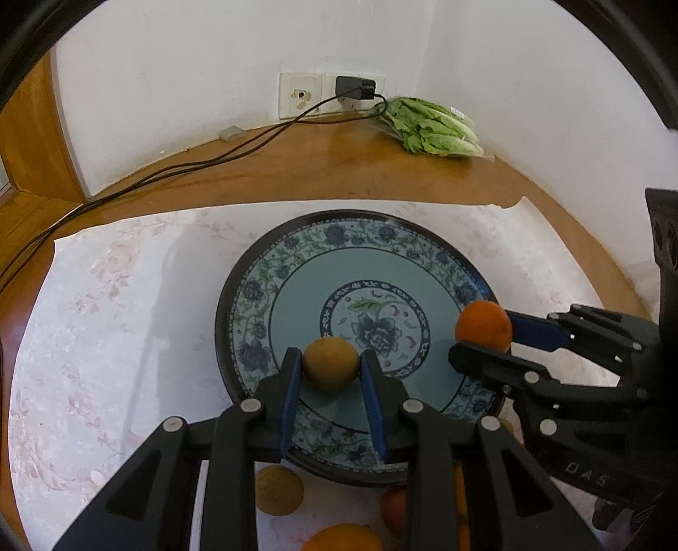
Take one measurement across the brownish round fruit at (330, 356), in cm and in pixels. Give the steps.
Real size ≈ 2.5 cm
Opposite edges: (330, 336), (330, 390)
Size in the image = 390 - 336 = 54 px
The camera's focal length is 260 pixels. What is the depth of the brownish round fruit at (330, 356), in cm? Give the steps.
Distance from the camera = focal length · real size / size in the image = 260 · 2.5 / 54 = 12.0 cm
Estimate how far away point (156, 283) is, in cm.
15.2
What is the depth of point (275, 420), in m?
0.07
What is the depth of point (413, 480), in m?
0.05
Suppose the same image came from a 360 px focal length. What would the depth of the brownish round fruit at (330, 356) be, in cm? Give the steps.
Distance from the camera = focal length · real size / size in the image = 360 · 2.5 / 54 = 16.7 cm
